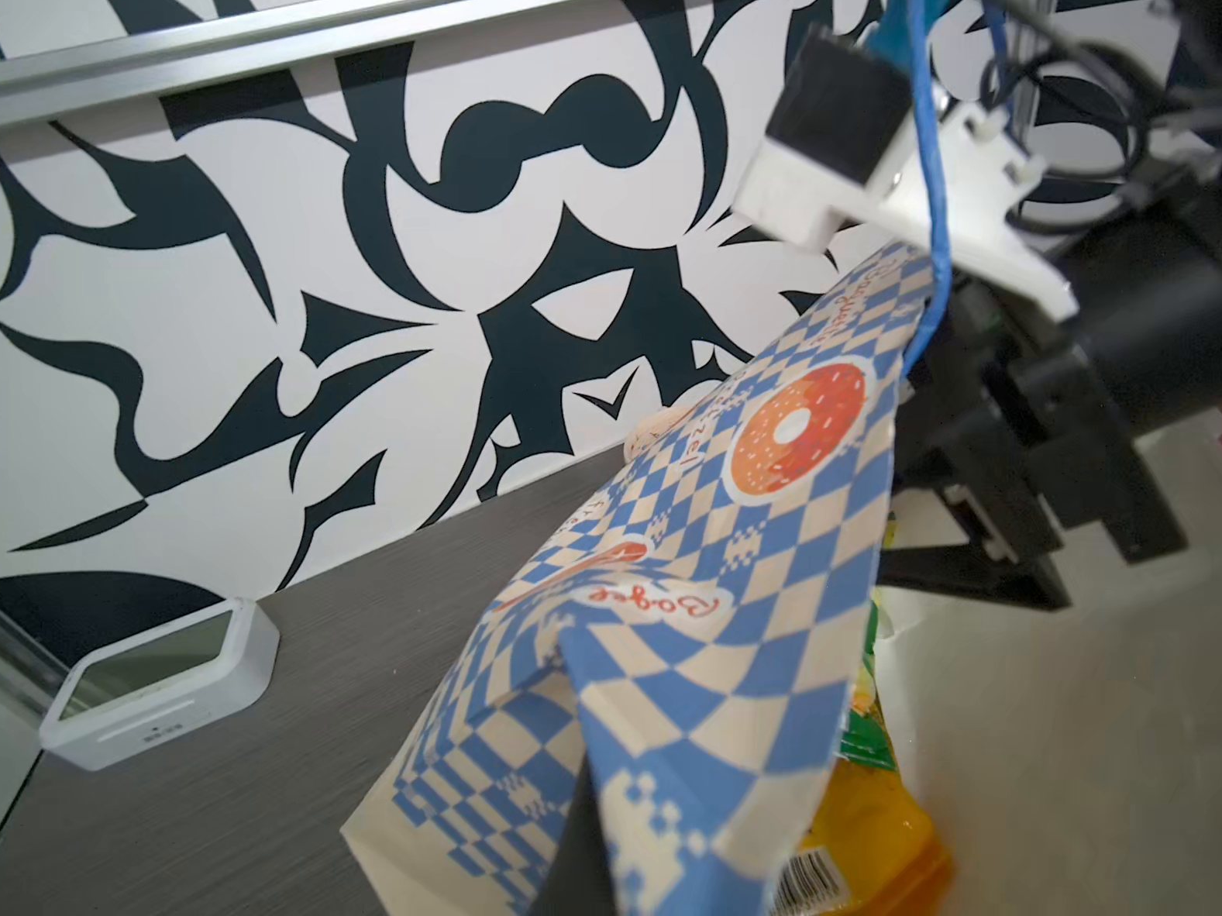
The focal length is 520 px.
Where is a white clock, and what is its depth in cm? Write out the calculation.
Position in the image: (187, 672)
Opposite edges: (137, 634), (179, 734)
Apparent size = √((179 − 137)² + (734 − 634)²) = 108 px
Actual size ≈ 8.6 cm
Depth = focal length × actual size / apparent size = 520 × 8.6 / 108 = 41.4 cm
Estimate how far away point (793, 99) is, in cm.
13.3
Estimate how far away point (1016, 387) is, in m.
0.131
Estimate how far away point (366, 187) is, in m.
0.446
